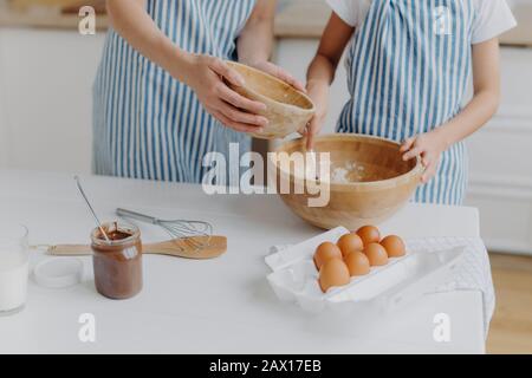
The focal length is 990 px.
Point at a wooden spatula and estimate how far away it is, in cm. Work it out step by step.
Location: (159, 248)
Edge pixels: (47, 251), (225, 246)
Apparent size = √((225 − 47)² + (251 − 246)²) = 178 px
True size ≈ 30.2 cm
Distance = focal length × true size / apparent size = 990 × 30.2 / 178 = 168.0 cm
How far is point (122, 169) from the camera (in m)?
2.13
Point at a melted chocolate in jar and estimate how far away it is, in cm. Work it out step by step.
Location: (117, 265)
Edge pixels: (116, 227), (119, 298)
Apparent size = √((119 − 116)² + (298 − 227)²) = 71 px
True size ≈ 11.0 cm
Distance = focal length × true size / apparent size = 990 × 11.0 / 71 = 153.4 cm
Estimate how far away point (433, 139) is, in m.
1.89
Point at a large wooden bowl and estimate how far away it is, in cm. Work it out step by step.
Location: (361, 184)
Edge pixels: (277, 187), (420, 176)
Apparent size = √((420 − 277)² + (187 − 176)²) = 143 px
True size ≈ 25.1 cm
Distance = focal length × true size / apparent size = 990 × 25.1 / 143 = 173.8 cm
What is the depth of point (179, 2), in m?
2.01
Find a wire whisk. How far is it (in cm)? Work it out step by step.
Location: (177, 228)
Edge pixels: (116, 210), (209, 238)
Apparent size = √((209 − 116)² + (238 − 210)²) = 97 px
True size ≈ 17.4 cm
Distance = focal length × true size / apparent size = 990 × 17.4 / 97 = 177.6 cm
